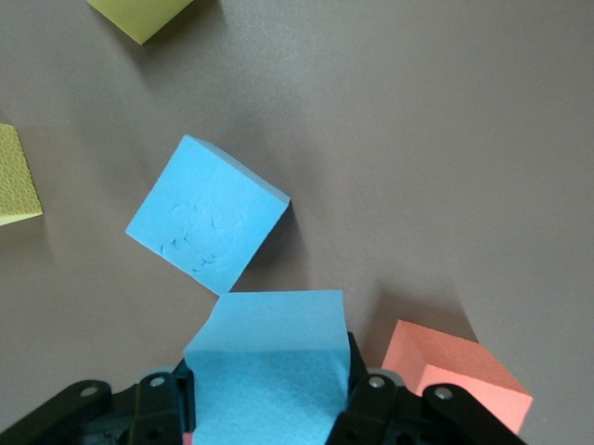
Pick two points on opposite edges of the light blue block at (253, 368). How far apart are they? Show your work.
Actual size ≈ 5.6 cm
Edge pixels: (188, 368), (352, 368)
Size in pixels = 352 - 188 = 164 px
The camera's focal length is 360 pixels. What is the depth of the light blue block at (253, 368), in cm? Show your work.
Depth = focal length · actual size / size in pixels = 360 · 5.6 / 164 = 12.3 cm
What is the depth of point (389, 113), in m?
0.229
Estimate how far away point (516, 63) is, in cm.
22.4
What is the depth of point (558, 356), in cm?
24.8
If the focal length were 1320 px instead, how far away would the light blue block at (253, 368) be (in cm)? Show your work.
Depth = focal length · actual size / size in pixels = 1320 · 5.6 / 164 = 45.1 cm
